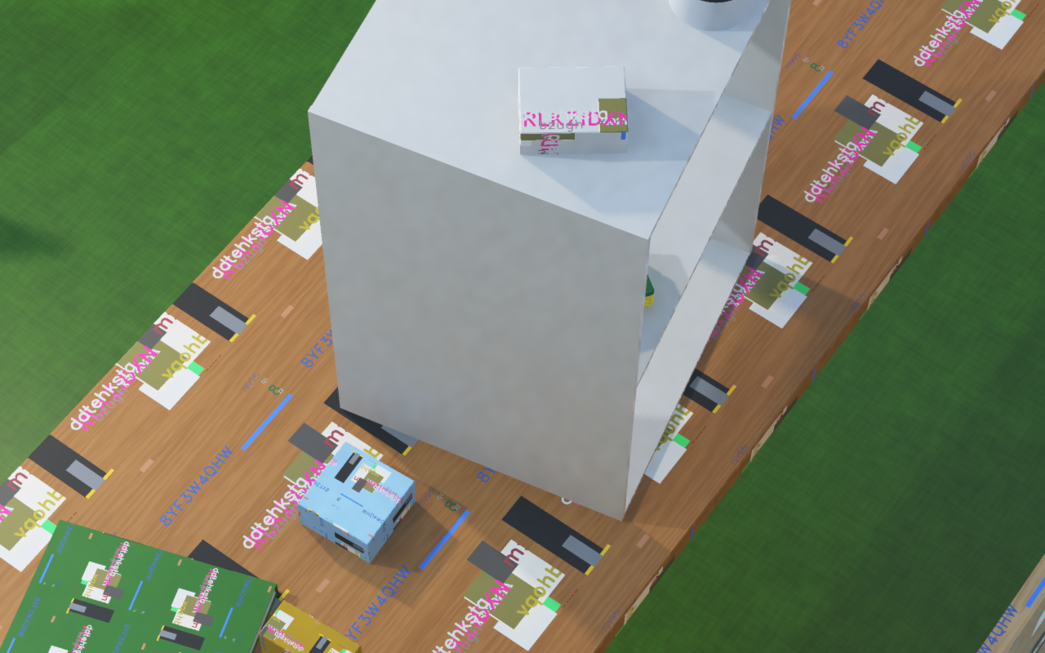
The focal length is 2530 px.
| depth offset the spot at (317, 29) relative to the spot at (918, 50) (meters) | 1.1 |
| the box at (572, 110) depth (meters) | 2.1 |
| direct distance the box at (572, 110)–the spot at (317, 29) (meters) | 1.9 |
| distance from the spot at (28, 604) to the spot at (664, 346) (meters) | 0.7 |
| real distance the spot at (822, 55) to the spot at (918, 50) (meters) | 0.1 |
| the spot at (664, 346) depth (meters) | 2.6 |
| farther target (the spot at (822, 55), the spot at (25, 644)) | spot at (822, 55) |
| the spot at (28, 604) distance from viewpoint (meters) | 2.5 |
